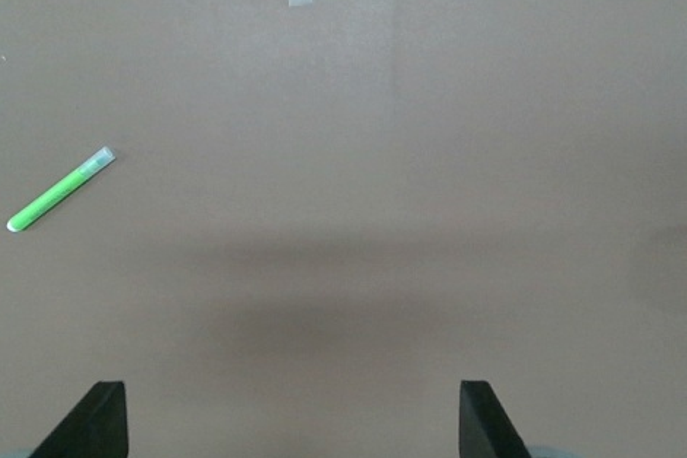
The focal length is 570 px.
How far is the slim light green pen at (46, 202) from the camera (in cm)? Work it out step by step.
Real size ≈ 13.4 cm
Endpoints: (10, 230), (112, 152)
Size in pixels = √((112 - 10)² + (230 - 152)²) = 128 px
Distance from the camera = focal length × real size / size in pixels = 570 × 13.4 / 128 = 59.7 cm
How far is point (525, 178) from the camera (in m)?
0.57
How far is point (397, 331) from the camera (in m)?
0.59
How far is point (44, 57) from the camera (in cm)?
55.7
